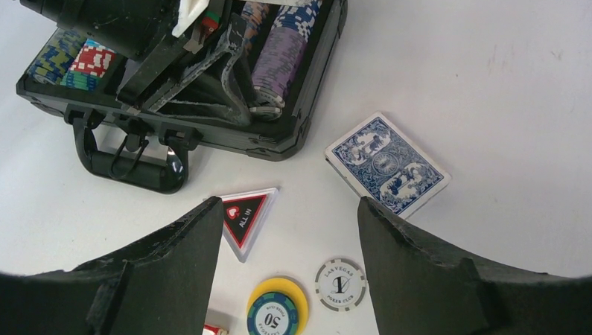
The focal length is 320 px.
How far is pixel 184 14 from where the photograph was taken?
0.146m

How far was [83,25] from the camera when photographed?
0.157m

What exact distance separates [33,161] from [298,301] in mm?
353

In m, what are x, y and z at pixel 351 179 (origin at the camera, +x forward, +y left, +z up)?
(0.275, -0.048, -0.010)

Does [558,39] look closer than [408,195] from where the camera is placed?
No

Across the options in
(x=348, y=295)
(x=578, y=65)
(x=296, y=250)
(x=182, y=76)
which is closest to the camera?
(x=182, y=76)

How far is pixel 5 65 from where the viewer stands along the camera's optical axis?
45.9cm

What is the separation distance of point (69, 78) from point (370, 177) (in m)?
0.318

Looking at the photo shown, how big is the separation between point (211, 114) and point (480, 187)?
230 mm

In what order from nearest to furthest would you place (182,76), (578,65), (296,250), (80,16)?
(80,16) → (182,76) → (296,250) → (578,65)

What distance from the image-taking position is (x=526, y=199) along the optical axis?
0.261m

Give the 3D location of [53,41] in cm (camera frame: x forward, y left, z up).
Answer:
(35.5, 27.4, 14.2)

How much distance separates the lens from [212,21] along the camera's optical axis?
15.5 cm

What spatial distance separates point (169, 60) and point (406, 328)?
0.159 m

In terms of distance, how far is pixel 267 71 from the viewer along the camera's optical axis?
0.905 ft

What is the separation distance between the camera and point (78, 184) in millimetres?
347

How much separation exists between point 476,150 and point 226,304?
0.256 m

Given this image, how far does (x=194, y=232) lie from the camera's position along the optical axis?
0.342 feet

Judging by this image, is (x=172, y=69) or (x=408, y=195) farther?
(x=408, y=195)

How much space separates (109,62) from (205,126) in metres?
0.157

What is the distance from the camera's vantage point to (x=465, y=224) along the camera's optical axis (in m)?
0.261

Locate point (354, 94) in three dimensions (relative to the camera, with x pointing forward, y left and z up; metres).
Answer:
(0.332, -0.061, 0.076)

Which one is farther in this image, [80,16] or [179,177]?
[179,177]
